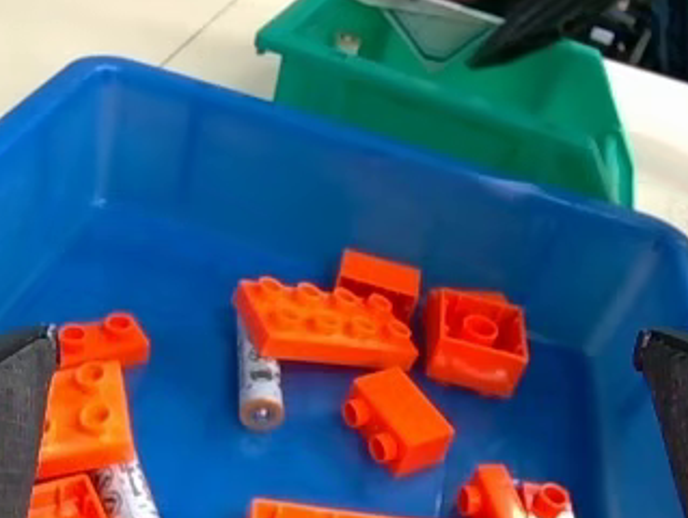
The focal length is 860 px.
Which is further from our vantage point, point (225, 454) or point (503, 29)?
point (503, 29)

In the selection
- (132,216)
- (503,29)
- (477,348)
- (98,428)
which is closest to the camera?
(98,428)

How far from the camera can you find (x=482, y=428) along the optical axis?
28.6 centimetres

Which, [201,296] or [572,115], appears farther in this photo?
[572,115]

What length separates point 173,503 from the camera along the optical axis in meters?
0.227

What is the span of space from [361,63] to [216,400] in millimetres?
147

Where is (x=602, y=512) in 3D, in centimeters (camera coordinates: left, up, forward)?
(-7.9, -7.8, 26.5)

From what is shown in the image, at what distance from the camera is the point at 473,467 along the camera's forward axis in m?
0.268

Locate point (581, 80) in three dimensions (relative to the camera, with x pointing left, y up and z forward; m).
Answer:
(-0.110, 0.083, 0.412)

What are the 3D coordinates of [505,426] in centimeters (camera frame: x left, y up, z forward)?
(-5.4, -5.6, 28.9)

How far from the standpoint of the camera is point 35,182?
10.84 inches

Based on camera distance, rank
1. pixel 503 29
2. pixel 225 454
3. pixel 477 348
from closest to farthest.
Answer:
pixel 225 454 < pixel 477 348 < pixel 503 29

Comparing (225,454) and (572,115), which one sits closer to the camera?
(225,454)

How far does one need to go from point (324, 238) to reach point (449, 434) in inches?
4.07

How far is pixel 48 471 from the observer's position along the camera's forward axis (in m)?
0.209

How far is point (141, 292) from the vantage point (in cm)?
29.7

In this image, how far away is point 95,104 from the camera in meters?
0.311

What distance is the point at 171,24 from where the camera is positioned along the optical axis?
53.1 cm

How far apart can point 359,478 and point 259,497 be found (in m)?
0.032

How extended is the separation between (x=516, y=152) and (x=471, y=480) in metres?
0.136

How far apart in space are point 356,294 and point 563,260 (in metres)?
0.078

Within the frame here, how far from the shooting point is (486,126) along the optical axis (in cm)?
33.0

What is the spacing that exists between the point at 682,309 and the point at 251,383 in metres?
0.140
